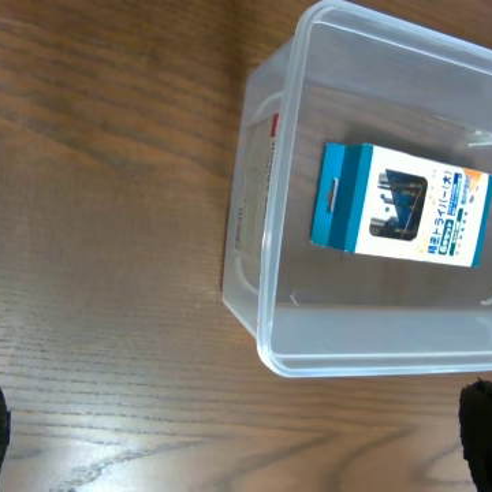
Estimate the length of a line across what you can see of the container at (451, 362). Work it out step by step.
True size ≈ 19.0 cm
Edges: (420, 373), (474, 45)
Apparent size = √((474 - 420)² + (373 - 45)²) = 332 px
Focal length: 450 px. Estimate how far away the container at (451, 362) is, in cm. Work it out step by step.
Distance = focal length × true size / apparent size = 450 × 19.0 / 332 = 25.8 cm
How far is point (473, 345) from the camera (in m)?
0.314
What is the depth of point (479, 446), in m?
0.089
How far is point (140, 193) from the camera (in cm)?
28.1
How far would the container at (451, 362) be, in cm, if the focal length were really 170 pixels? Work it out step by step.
Distance = focal length × true size / apparent size = 170 × 19.0 / 332 = 9.7 cm
